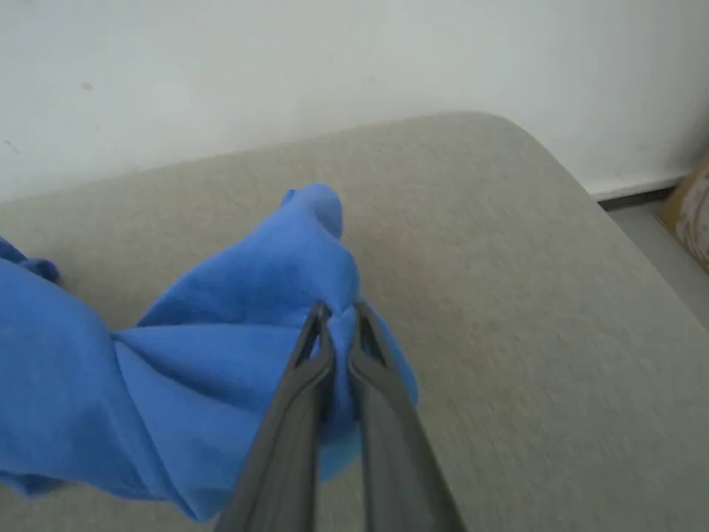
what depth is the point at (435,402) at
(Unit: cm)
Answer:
I'd say 19.7cm.
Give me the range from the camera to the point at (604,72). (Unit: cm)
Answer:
It's roughly 48.5cm from the lens.
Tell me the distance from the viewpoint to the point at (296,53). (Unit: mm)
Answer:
The camera is 391mm from the point at (296,53).
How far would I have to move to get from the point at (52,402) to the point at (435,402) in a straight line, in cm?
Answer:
About 17.2cm apart.
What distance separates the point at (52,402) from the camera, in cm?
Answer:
Estimated at 13.2cm.
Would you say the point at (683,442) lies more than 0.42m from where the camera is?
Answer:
No.
